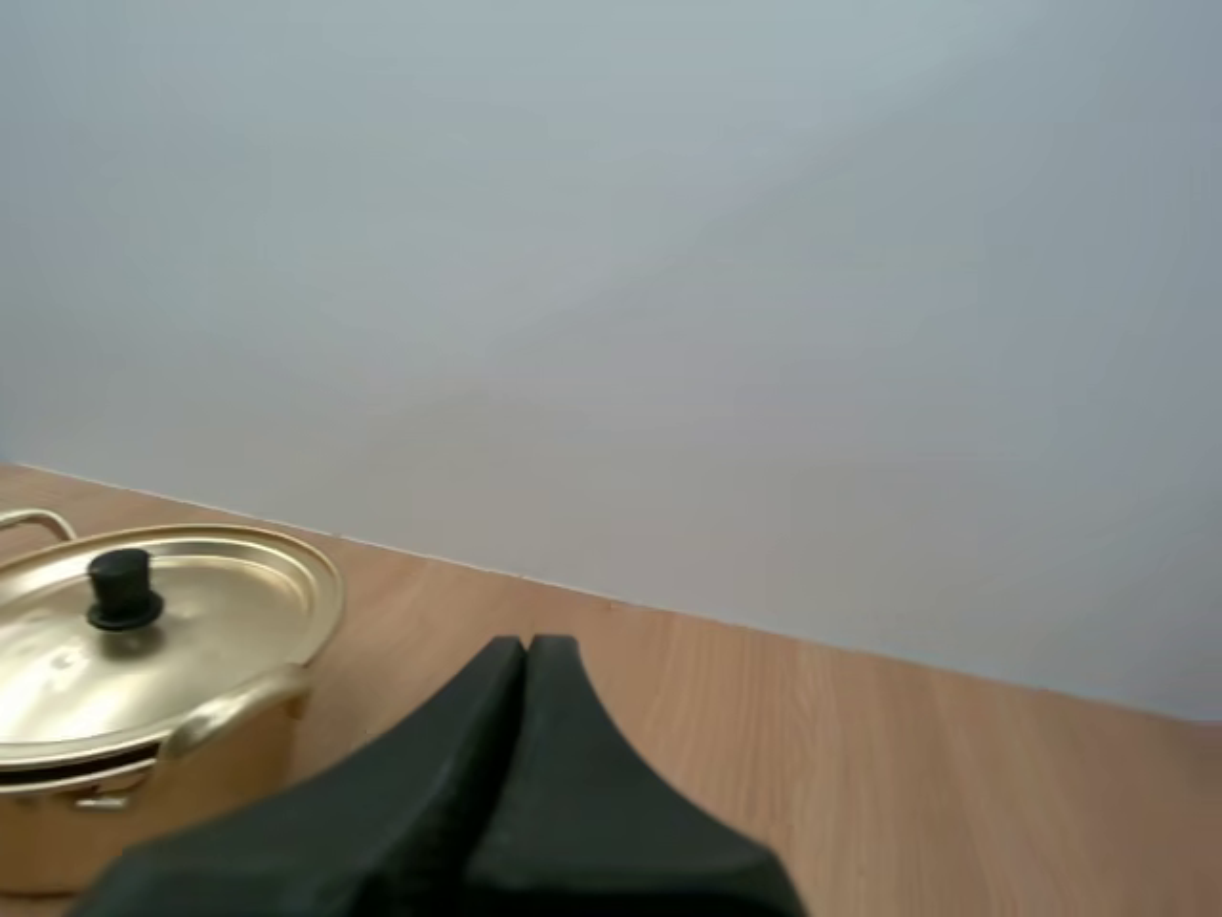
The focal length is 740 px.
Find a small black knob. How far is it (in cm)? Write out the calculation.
Pixel: (125, 606)
Edge pixels: (125, 549), (125, 629)
Apparent size = 629 - 549 = 80 px
Actual size ≈ 3.2 cm
Depth = focal length × actual size / apparent size = 740 × 3.2 / 80 = 29.6 cm
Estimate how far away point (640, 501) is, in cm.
48.7
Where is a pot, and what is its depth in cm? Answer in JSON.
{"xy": [159, 648], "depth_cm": 27.2}
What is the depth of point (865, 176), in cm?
39.2
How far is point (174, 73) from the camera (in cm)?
45.7
